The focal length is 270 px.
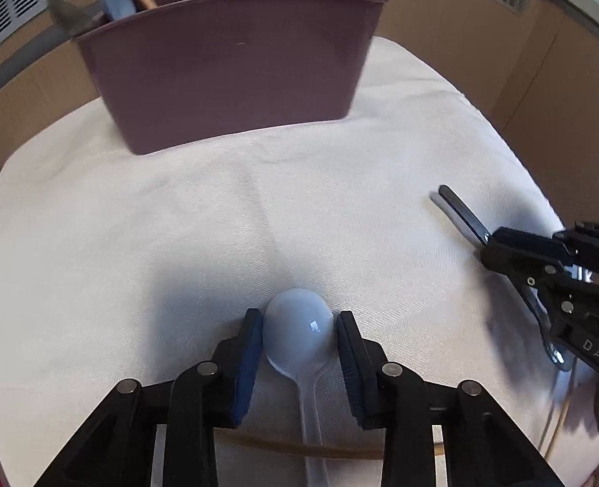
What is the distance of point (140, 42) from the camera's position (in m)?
0.096

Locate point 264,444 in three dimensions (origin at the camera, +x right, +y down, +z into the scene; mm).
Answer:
(-15, 87, 94)

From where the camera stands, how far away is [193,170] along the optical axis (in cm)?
16.1

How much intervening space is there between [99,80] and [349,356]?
0.194m

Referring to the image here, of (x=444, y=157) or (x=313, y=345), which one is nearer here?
(x=313, y=345)

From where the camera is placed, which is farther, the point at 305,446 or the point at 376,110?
the point at 376,110

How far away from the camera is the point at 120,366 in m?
0.104

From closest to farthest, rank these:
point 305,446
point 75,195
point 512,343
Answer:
point 305,446, point 512,343, point 75,195

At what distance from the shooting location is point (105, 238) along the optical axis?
136 mm

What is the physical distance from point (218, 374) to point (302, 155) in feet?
0.459

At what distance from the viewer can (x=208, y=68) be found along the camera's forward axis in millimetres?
128

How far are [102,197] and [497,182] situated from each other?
28.8 centimetres

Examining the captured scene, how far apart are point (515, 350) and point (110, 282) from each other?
23.6cm

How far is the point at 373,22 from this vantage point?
0.402 feet

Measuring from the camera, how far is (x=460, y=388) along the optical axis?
0.066 m

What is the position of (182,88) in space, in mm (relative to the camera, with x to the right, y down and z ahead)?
(-71, -94, 135)

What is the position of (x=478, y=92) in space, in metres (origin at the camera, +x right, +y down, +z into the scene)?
(0.412, -0.347, 0.453)

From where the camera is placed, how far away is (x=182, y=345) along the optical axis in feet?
0.370

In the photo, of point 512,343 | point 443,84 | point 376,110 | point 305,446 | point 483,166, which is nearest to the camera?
point 305,446

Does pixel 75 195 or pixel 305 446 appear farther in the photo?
pixel 75 195

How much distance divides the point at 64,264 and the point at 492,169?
1.038 ft

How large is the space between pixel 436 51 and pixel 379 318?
1.517ft

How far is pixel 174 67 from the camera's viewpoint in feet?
0.393
